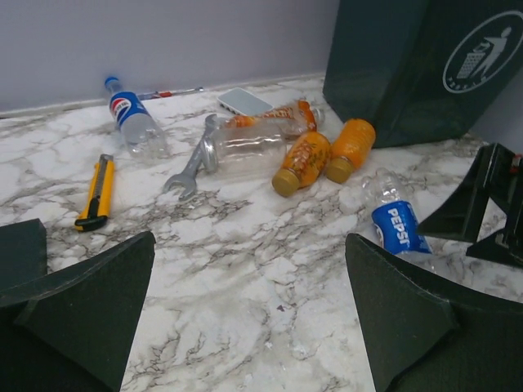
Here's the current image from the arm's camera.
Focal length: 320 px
**Question:** Starting at the Pepsi-labelled bottle at x=144, y=138 and applying the offset to the cap at x=286, y=181 twice, on which side of the cap at x=286, y=181 do you land, right or left?
(A) left
(B) right
**Answer:** B

**Question:** Suppose the camera were aimed squarely at the cap at x=286, y=181. Which way, left or right, should it pan to center the Pepsi-labelled bottle at x=144, y=138?
(A) right
(B) left
**Answer:** B

